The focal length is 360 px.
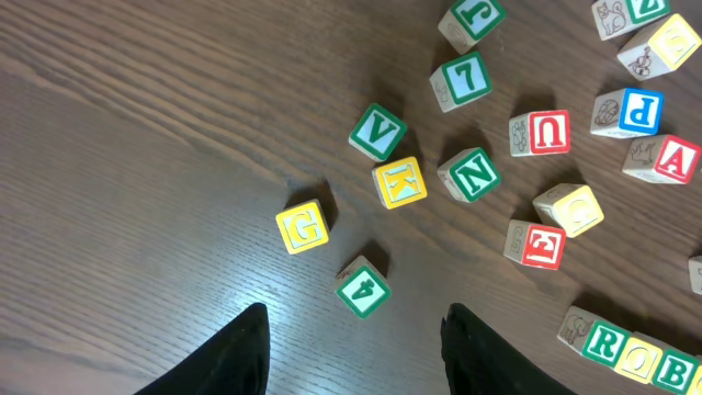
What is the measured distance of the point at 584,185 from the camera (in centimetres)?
25.6

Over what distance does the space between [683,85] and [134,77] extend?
0.432 metres

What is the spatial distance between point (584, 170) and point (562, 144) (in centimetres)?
5.2

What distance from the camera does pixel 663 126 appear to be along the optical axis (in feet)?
0.941

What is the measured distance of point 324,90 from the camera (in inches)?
10.73

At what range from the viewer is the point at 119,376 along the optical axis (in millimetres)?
281

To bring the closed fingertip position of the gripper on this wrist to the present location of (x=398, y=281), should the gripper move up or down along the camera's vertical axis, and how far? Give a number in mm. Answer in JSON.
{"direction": "down", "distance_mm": 33}

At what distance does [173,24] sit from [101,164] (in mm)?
119

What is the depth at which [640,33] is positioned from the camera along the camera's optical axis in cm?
27.4

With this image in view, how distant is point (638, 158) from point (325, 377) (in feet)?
0.990

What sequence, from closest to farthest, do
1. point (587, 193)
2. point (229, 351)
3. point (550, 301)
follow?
point (229, 351), point (587, 193), point (550, 301)

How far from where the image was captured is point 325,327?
0.936 feet

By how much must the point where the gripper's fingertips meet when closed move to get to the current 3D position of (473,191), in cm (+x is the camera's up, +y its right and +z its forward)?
(3.9, 8.6, 15.7)

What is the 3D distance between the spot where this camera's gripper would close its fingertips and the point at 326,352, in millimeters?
213

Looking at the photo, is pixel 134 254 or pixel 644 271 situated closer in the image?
pixel 134 254

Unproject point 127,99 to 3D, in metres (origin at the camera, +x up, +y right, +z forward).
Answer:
(0.075, -0.170, 0.266)

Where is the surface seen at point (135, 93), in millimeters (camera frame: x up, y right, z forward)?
(79, -164, 266)

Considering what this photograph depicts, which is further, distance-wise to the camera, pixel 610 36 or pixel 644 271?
pixel 644 271

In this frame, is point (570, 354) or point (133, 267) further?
point (570, 354)

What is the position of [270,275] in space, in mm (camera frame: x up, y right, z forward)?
(-61, -65, 280)

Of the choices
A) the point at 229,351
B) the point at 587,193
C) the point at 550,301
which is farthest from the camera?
the point at 550,301

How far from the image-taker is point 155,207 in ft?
0.894

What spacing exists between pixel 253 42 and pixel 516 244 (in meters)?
0.251

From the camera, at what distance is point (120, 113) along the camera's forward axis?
0.266 m

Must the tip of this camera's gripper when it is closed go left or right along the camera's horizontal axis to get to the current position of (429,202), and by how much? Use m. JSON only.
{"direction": "right", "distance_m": 0.061}

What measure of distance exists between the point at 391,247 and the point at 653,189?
8.75 inches

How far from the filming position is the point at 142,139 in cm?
26.8
